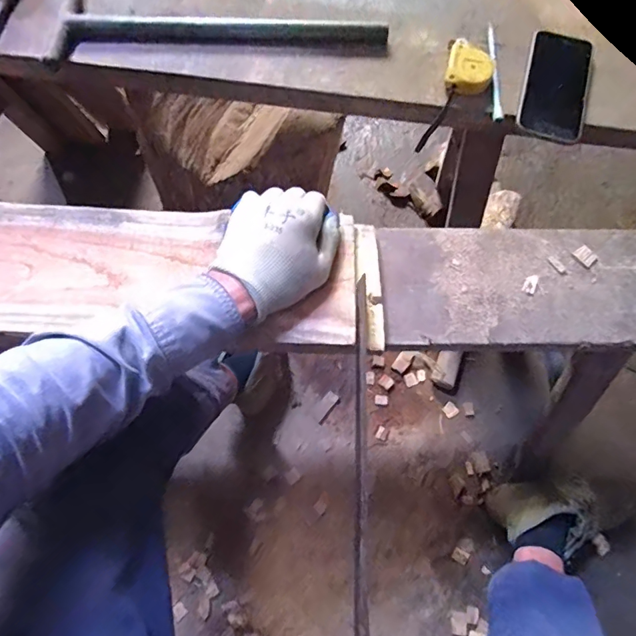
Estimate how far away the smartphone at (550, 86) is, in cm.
54.9
